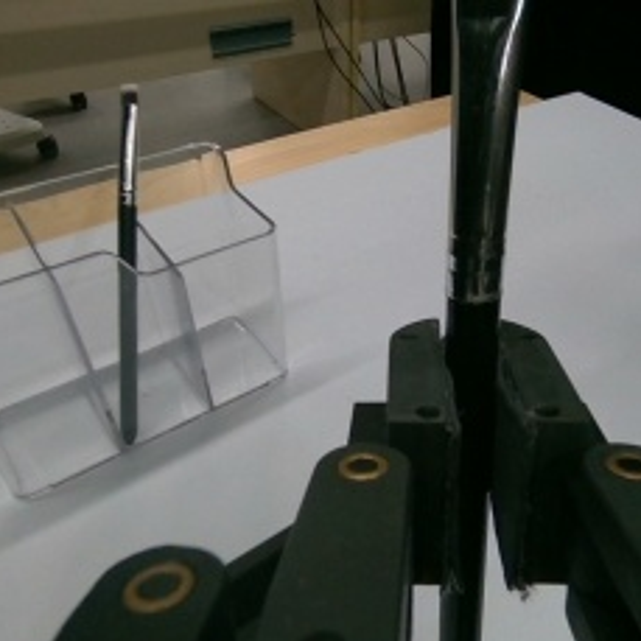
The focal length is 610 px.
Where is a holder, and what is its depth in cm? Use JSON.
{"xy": [15, 284], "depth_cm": 19.4}
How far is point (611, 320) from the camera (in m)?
0.353
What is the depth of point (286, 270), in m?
0.370
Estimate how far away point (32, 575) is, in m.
0.223
